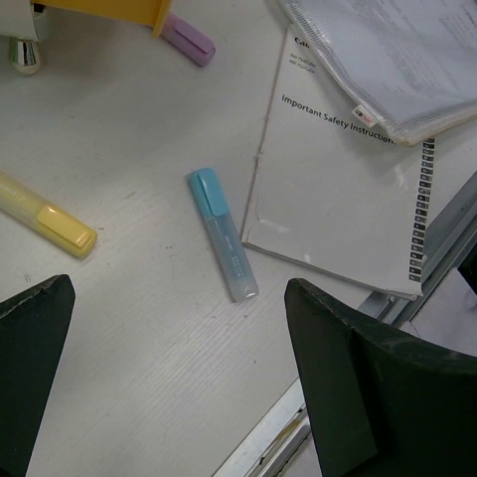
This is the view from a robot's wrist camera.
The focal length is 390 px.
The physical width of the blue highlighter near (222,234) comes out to 2.4 cm.
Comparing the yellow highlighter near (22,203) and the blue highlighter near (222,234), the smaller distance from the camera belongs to the yellow highlighter.
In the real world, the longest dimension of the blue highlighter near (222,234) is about 11.7 cm.
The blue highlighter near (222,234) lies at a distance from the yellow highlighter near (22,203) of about 15.7 cm.
